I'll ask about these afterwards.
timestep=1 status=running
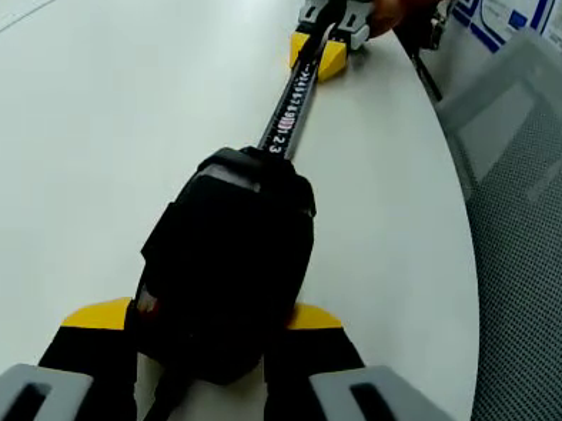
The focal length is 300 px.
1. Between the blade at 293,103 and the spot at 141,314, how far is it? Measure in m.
0.205 m
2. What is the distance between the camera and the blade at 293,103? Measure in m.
0.238 m
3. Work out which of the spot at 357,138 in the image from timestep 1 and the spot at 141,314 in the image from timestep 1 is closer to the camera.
the spot at 141,314 in the image from timestep 1
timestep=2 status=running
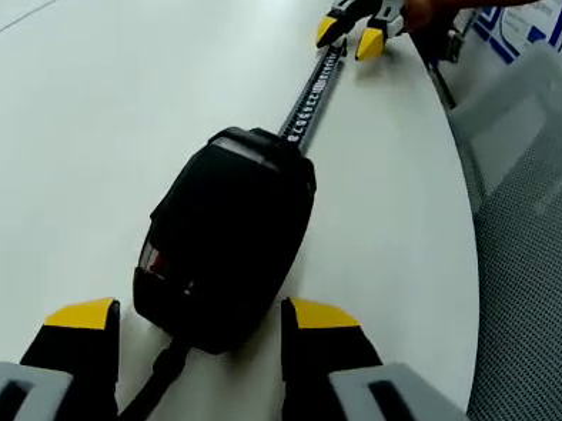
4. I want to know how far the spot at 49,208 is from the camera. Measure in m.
0.134 m
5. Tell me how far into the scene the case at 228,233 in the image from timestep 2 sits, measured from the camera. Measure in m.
0.080 m
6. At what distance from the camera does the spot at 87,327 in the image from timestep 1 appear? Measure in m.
0.079 m
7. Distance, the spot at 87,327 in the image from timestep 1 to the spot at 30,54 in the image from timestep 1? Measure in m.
0.299 m
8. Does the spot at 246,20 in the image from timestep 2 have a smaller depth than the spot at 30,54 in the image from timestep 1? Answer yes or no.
no
